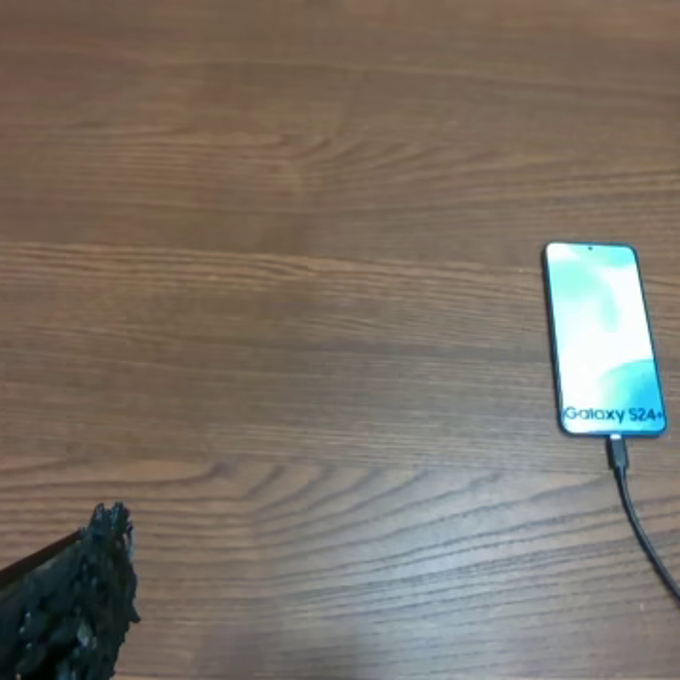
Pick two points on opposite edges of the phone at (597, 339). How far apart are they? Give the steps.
Physical size ≈ 7.7 cm
Edge pixels: (551, 344), (651, 334)
Size in pixels = √((651 - 551)² + (344 - 334)²) = 100 px
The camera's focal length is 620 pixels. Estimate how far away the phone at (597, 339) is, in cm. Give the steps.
Distance from the camera = focal length × physical size / size in pixels = 620 × 7.7 / 100 = 47.7 cm
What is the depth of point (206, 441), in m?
0.397
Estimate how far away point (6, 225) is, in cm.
45.5
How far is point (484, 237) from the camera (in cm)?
49.3
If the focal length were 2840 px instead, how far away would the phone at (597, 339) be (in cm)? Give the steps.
Distance from the camera = focal length × physical size / size in pixels = 2840 × 7.7 / 100 = 218.7 cm
